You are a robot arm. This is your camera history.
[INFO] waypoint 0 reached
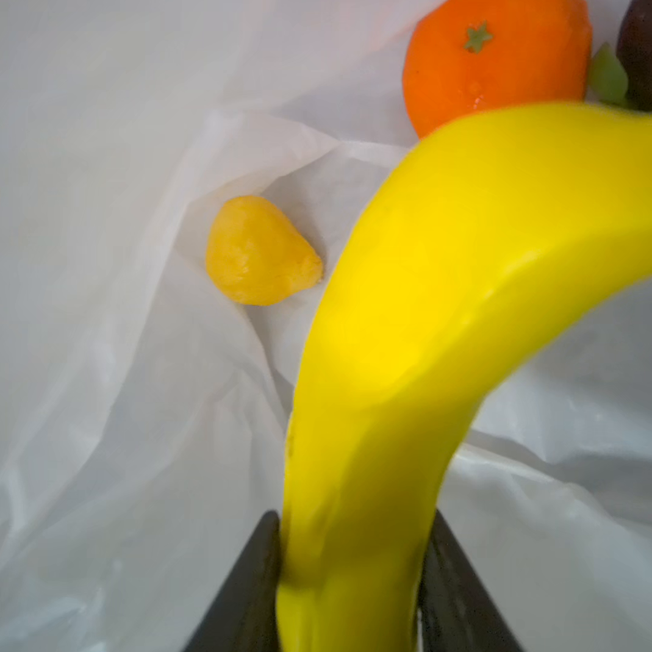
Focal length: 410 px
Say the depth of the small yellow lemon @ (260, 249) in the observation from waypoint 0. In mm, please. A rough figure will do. 201
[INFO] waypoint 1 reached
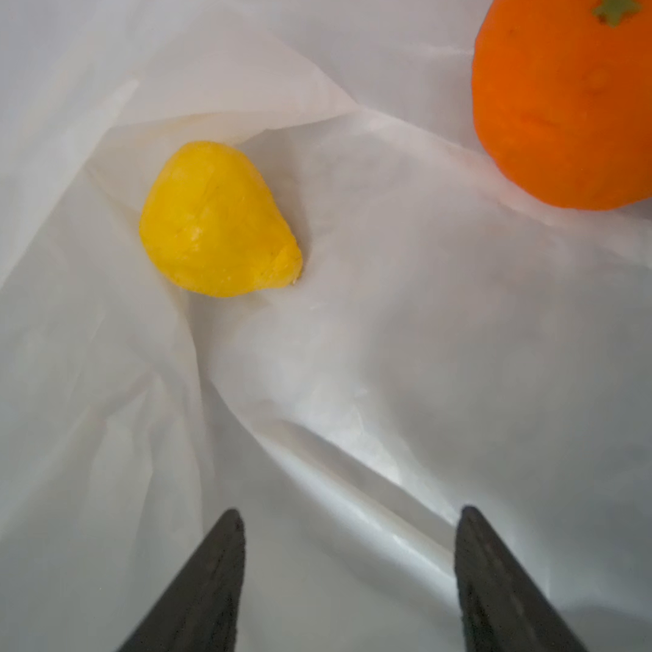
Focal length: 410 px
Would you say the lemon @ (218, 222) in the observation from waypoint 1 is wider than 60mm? No
